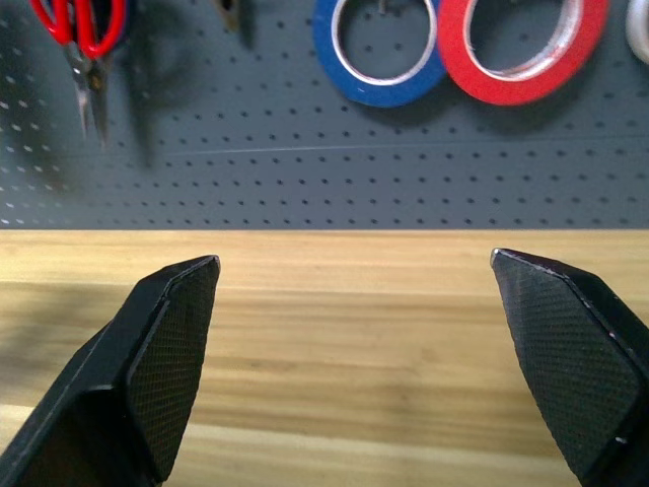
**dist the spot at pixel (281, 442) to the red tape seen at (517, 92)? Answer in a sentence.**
The Euclidean distance from the spot at pixel (281, 442) to the red tape seen at (517, 92) measures 31.0 cm.

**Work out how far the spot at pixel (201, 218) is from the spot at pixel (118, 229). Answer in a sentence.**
The 3D distance between the spot at pixel (201, 218) and the spot at pixel (118, 229) comes to 12.5 cm.

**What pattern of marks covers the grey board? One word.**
Holes

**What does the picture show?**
Two black gripper fingers are over a bare wooden surface, with red-handled scissors and rolls of tape hanging on a grey pegboard behind.

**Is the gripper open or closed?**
The gripper is open.

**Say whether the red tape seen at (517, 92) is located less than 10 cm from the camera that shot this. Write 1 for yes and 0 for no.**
0

